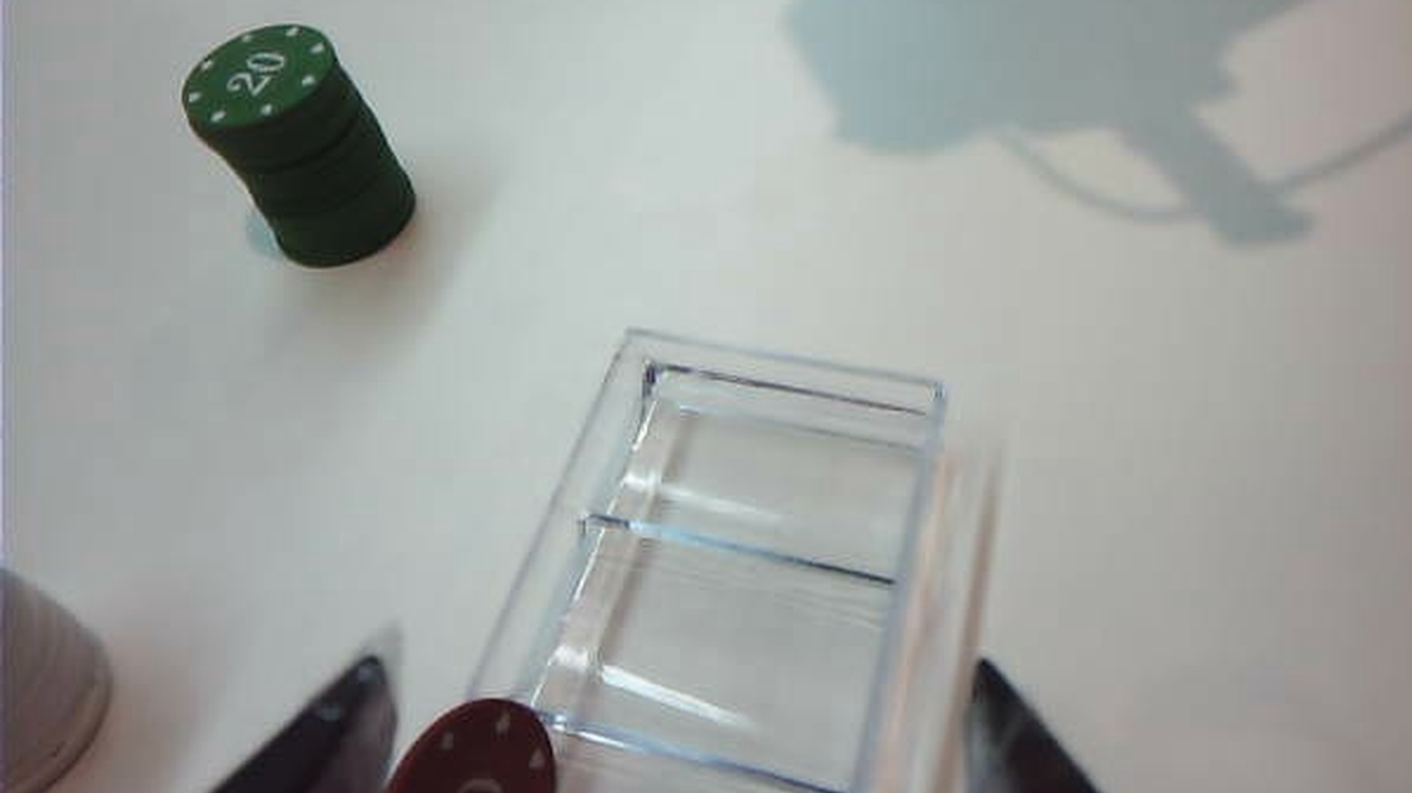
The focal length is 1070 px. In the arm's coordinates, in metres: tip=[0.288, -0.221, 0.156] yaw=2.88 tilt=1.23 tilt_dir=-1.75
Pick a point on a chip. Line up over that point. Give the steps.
Chip: at (473, 775)
Spot straight below the gripper: below the picture
Gap right in the picture ≈ -0.064 m
Gap up in the picture ≈ 0.022 m
Picture right, in the arm's axes = (cos(yaw), sin(yaw)) = (cos(2.88), sin(2.88)) = (-0.966, 0.259)
Picture up, in the arm's axes = (-sin(yaw), cos(yaw)) = (-0.259, -0.966)
Move = gap right * picture right + gap up * picture up = -0.064 * (-0.966, 0.259) + 0.022 * (-0.259, -0.966) = (0.056, -0.038) m
Target = tip + move = (0.288, -0.221) + (0.056, -0.038) = (0.344, -0.259) m
Length of the move = sqrt(0.056^2 + (-0.038)^2) = 0.068 m
Lined up before moving (within 0.02 m)? 0.068 >= 0.02, so no
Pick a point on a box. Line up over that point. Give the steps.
Box: at (780, 529)
Spot straight below the gripper: below the picture
Gap right in the picture ≈ -0.016 m
Gap up in the picture ≈ 0.080 m
Picture right, in the arm's axes = (cos(yaw), sin(yaw)) = (cos(2.88), sin(2.88)) = (-0.966, 0.259)
Picture up, in the arm's axes = (-sin(yaw), cos(yaw)) = (-0.259, -0.966)
Move = gap right * picture right + gap up * picture up = -0.016 * (-0.966, 0.259) + 0.080 * (-0.259, -0.966) = (-0.005, -0.081) m
Target = tip + move = (0.288, -0.221) + (-0.005, -0.081) = (0.283, -0.302) m
Length of the move = sqrt((-0.005)^2 + (-0.081)^2) = 0.081 m
Lined up before moving (within 0.02 m)? 0.081 >= 0.02, so no
